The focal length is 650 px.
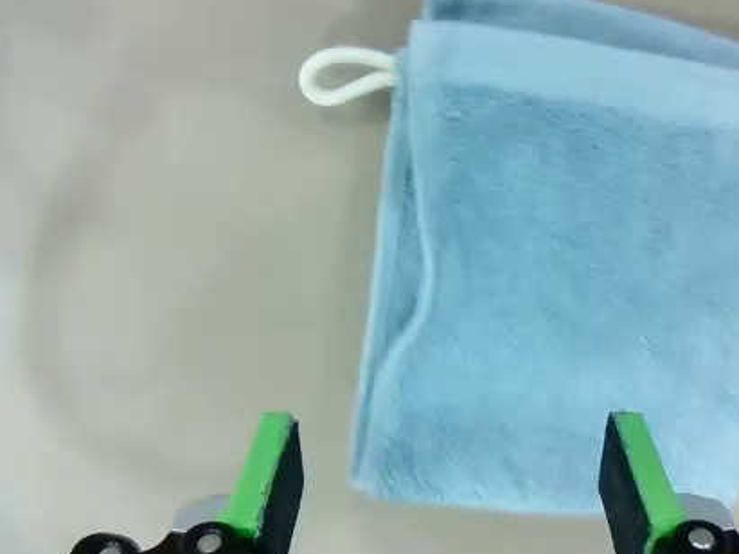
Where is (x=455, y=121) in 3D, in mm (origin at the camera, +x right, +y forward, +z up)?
(26, 195, 48)

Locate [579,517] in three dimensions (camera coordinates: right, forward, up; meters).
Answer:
(0.096, 0.279, -0.113)

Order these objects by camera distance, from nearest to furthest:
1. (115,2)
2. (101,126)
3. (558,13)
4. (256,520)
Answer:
(256,520) < (558,13) < (115,2) < (101,126)

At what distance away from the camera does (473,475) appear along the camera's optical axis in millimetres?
230

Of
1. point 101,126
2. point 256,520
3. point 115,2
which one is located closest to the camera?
point 256,520

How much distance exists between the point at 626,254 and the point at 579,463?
0.084 meters

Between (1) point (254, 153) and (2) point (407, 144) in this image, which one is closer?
(2) point (407, 144)

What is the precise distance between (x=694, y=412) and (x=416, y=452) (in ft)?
0.354

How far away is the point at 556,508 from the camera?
0.232 metres

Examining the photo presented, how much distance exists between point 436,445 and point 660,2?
0.173 metres

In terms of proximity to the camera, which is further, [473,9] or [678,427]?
[678,427]

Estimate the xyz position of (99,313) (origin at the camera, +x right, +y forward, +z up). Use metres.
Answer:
(-0.125, 0.285, -0.017)

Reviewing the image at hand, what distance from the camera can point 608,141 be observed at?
0.184 meters

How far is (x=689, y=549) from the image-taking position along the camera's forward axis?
0.088m

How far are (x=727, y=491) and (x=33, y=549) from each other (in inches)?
16.89

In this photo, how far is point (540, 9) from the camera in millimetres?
193

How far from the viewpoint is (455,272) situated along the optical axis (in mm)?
218

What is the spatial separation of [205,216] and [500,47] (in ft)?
0.437

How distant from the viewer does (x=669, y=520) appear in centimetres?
9.6

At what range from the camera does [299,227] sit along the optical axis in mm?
246

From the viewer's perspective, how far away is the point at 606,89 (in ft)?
0.578

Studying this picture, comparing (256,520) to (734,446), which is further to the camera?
(734,446)

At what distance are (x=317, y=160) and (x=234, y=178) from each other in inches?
1.35
